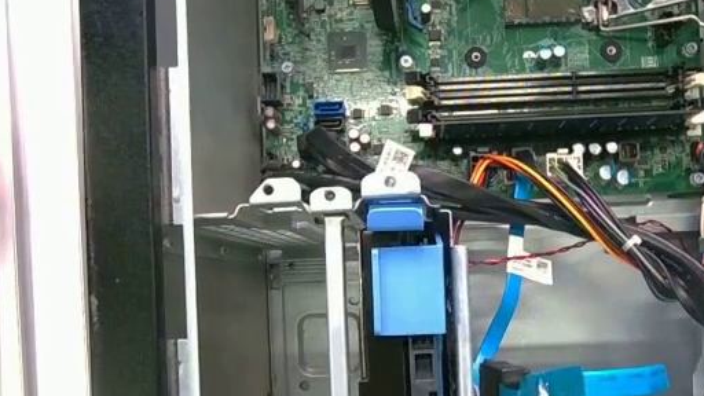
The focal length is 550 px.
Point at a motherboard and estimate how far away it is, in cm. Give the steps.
Pixel: (455, 47)
Edges: (261, 64), (701, 64)
Apparent size = 701 − 261 = 440 px
Actual size ≈ 24.5 cm
Distance from the camera = focal length × actual size / apparent size = 550 × 24.5 / 440 = 30.6 cm
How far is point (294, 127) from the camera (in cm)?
30.5
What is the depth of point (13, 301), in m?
0.327
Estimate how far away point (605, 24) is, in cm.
30.0
